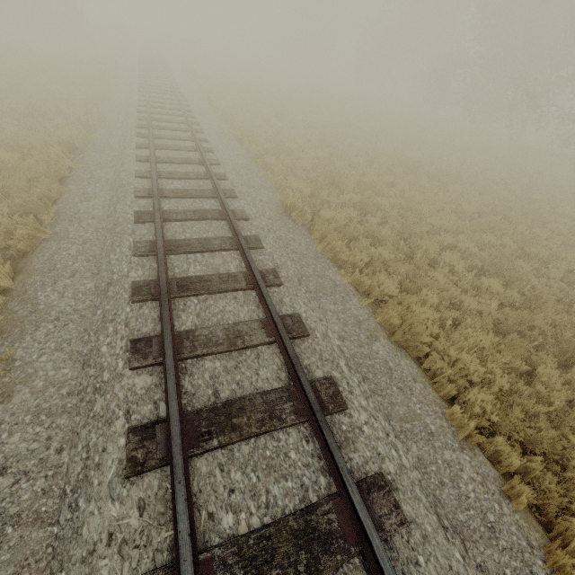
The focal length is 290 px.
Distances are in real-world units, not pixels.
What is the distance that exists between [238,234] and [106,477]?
14.5ft

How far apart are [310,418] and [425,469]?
150 centimetres

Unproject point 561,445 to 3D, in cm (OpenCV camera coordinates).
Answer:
(403, 232, 422)

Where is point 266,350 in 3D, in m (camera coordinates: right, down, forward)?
(-0.30, 0.91, 4.15)

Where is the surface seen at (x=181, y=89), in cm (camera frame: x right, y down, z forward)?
(-693, -1289, 1870)

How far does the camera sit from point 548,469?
421 cm

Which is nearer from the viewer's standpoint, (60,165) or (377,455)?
(377,455)

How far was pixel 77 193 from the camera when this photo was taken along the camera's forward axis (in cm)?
696

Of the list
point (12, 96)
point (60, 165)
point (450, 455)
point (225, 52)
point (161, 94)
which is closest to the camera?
point (450, 455)

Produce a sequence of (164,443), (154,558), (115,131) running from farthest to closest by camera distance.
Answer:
(115,131) → (164,443) → (154,558)

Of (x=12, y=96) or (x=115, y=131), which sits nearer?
(x=115, y=131)

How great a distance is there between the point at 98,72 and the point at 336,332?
25238mm

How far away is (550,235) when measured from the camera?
34.7ft

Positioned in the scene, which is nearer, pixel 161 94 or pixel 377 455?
pixel 377 455

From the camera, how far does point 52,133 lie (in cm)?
1007

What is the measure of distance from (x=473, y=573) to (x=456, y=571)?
0.68ft

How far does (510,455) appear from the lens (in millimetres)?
4000

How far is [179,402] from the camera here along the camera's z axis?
3.31 meters

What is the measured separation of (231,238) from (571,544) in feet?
21.3

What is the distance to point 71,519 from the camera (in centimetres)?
254

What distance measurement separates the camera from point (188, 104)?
15.4 m

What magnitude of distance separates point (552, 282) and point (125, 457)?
1050 centimetres

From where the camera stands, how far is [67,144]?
9.58 meters
